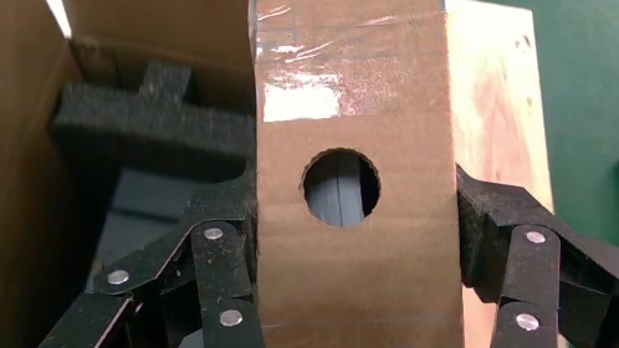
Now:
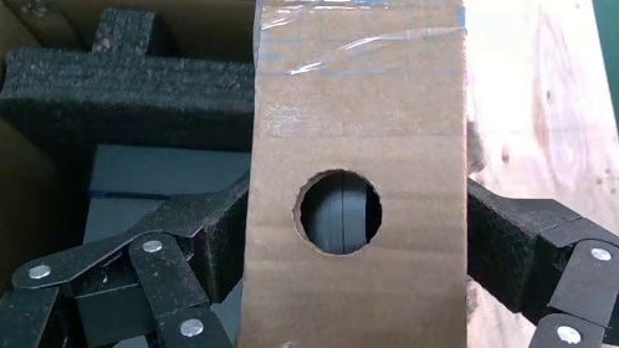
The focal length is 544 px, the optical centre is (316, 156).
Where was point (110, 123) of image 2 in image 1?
[141, 153]
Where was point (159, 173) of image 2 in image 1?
[171, 200]
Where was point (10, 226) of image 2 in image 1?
[39, 230]
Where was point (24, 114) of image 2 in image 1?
[71, 139]
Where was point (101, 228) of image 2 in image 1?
[114, 241]
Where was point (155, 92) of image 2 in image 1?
[187, 133]
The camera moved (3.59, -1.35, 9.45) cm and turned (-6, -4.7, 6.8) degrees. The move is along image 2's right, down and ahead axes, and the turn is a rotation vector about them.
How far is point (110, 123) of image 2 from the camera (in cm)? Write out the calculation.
Match in image 1: (141, 153)
Lens distortion: small
Corrected for the turn = (141, 153) rotated by (6, 4.7, -6.8) degrees = (186, 114)
Parallax in x = 186 − 110 = 76 px
Pixels from centre = 186 − 316 = -130 px
Depth = (focal length × move right − pixels from centre × move ahead) / parallax = (544 × 3.59 − (-130) × 9.45) / 76 = (1952.96 − (-1228.5)) / 76 = 3181.46 / 76 = 41.9 cm
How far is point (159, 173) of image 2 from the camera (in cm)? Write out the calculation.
Match in image 1: (171, 200)
Lens distortion: small
Corrected for the turn = (171, 200) rotated by (6, 4.7, -6.8) degrees = (221, 157)
Parallax in x = 221 − 159 = 62 px
Pixels from centre = 221 − 316 = -95 px
Depth = (focal length × move right − pixels from centre × move ahead) / parallax = (544 × 3.59 − (-95) × 9.45) / 62 = (1952.96 − (-897.75)) / 62 = 2850.71 / 62 = 46.0 cm
